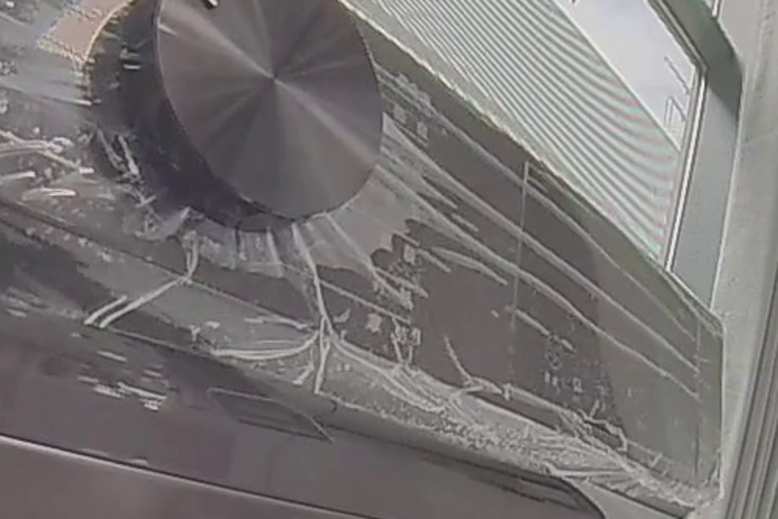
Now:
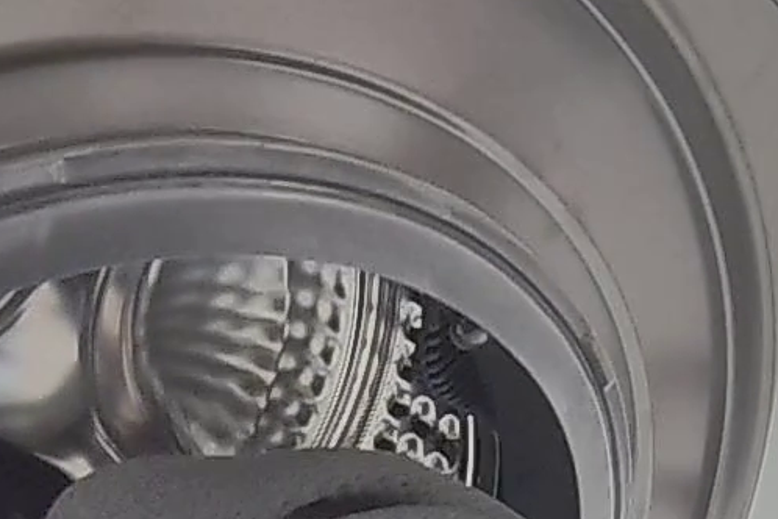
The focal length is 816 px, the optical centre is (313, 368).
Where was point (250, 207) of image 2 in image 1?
out of view
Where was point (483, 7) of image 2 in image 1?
out of view
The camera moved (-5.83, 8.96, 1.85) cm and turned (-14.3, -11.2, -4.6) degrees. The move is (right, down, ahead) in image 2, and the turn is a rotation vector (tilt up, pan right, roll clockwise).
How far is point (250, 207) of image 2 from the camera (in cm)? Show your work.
In image 1: out of view, so can't triangulate
Estimated depth: about 15.1 cm
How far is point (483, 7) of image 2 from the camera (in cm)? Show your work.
In image 1: out of view, so can't triangulate
Estimated depth: about 16.0 cm
